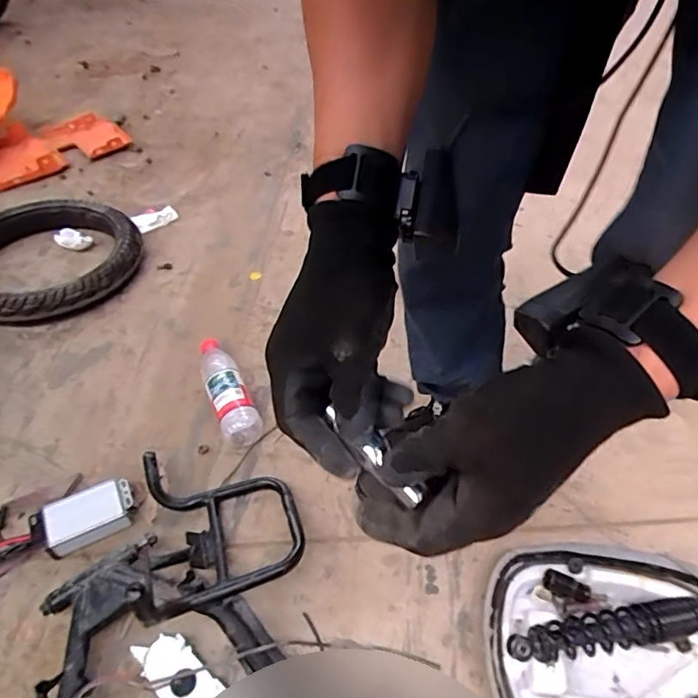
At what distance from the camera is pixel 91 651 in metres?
0.661

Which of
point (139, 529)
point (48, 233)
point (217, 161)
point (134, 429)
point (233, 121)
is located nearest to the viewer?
point (139, 529)

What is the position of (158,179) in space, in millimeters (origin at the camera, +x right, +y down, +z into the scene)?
(-496, -445, 1418)

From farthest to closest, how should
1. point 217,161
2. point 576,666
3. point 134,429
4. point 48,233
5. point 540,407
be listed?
point 217,161
point 48,233
point 134,429
point 576,666
point 540,407

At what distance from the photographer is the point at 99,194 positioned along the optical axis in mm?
1371

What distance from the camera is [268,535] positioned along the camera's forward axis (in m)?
0.786

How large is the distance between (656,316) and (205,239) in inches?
45.56

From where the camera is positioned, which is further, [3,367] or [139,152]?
[139,152]

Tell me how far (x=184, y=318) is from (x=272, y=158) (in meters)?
0.627

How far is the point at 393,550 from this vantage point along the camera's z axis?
75.3cm

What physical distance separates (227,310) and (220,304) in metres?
0.034

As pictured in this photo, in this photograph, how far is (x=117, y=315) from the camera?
1.092 m

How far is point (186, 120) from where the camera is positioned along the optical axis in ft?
5.484

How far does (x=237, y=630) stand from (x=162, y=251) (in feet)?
2.824

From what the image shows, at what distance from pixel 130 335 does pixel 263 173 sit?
2.048ft

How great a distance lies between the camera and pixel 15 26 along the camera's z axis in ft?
7.340

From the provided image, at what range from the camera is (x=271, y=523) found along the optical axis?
79.4 centimetres

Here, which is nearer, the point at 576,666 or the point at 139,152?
the point at 576,666

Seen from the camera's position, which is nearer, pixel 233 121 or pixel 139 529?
pixel 139 529

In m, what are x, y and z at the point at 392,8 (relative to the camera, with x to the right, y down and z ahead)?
(0.028, -0.212, 0.328)

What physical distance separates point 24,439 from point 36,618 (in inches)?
12.05

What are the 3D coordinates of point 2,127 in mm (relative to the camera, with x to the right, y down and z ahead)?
(-934, -601, 1492)

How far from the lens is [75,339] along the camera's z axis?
1.037 m
